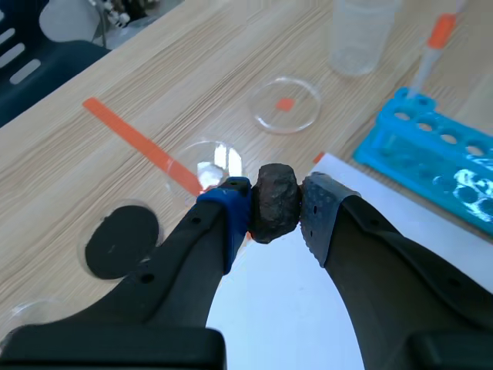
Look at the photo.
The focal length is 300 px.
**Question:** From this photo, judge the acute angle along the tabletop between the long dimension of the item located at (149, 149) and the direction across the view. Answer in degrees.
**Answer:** around 41 deg

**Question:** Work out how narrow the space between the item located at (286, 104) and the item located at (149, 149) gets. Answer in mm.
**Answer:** around 141 mm

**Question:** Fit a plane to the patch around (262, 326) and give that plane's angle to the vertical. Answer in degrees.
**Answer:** around 90 deg

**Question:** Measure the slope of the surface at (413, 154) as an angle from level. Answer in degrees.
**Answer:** around 3 deg

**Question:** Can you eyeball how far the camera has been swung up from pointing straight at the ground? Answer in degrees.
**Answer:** around 31 deg

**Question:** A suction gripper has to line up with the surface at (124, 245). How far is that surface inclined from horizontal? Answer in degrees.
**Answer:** around 2 deg

